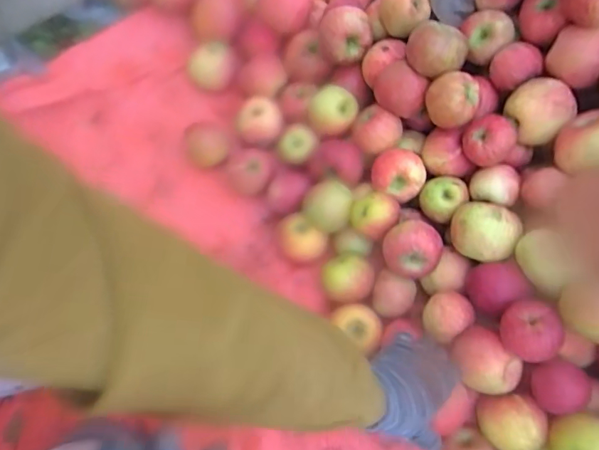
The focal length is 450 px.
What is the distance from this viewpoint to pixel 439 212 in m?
0.615

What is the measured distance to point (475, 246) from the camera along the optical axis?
553 mm

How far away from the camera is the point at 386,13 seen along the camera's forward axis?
0.661 metres

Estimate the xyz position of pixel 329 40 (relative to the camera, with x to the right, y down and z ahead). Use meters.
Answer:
(0.045, -0.281, 0.684)

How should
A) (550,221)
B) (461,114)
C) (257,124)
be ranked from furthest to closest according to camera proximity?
1. (257,124)
2. (461,114)
3. (550,221)

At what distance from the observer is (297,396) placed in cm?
29.3

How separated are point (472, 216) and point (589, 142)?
156 mm

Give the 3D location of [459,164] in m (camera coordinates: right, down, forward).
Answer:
(0.222, -0.083, 0.620)

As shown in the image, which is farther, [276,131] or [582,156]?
[276,131]

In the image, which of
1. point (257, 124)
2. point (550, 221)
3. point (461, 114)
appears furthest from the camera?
point (257, 124)

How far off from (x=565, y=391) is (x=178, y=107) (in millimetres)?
675

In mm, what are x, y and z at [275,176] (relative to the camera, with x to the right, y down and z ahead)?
(-37, -74, 691)

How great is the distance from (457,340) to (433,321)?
0.114 ft

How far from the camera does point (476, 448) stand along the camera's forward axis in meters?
0.540

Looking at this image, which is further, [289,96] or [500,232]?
[289,96]

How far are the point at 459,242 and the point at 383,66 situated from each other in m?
0.282

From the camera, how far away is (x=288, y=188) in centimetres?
68.4

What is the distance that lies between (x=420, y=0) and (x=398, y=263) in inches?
14.70

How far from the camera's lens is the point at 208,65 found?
731mm

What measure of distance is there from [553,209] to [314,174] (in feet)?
1.029

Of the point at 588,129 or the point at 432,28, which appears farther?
the point at 432,28

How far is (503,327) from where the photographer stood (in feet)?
1.640

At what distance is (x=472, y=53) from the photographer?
63.6cm
